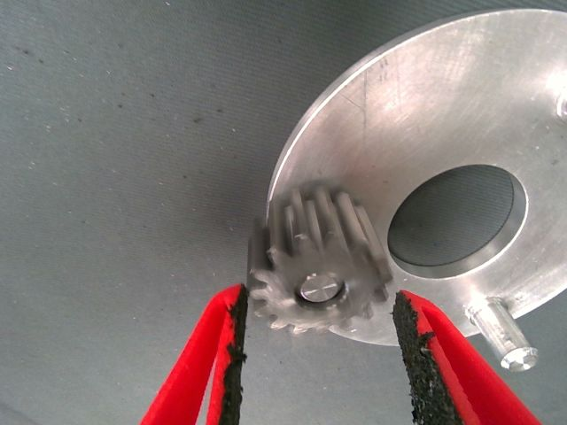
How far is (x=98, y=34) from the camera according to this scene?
88 mm

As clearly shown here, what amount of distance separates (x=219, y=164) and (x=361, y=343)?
0.114m

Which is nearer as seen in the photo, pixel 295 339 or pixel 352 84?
pixel 352 84

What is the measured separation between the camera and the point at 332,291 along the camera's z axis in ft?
0.318

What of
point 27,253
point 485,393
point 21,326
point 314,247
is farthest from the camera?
point 21,326

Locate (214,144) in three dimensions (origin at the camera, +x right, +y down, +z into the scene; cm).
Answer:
(-2.3, -2.2, 10.7)

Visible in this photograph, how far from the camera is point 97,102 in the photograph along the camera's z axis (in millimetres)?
97

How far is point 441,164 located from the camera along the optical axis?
110 mm

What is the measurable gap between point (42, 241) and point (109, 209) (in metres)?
0.030

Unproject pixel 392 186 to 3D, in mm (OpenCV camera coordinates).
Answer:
(34, -10, 113)

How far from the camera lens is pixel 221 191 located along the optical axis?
0.116m

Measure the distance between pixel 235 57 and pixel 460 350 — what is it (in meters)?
0.090

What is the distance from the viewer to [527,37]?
0.092 meters

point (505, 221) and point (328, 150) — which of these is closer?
point (328, 150)

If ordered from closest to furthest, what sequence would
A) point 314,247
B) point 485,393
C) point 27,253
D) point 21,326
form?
point 485,393
point 314,247
point 27,253
point 21,326

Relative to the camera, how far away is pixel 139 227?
0.398 ft

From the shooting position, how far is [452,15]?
92 mm

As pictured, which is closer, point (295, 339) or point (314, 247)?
point (314, 247)

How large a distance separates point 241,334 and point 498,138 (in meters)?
0.097

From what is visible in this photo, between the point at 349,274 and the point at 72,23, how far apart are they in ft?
0.314

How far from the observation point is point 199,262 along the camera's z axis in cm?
13.2

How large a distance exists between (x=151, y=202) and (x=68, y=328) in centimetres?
7.8

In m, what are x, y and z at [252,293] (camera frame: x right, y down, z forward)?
(-0.010, 0.021, 0.094)
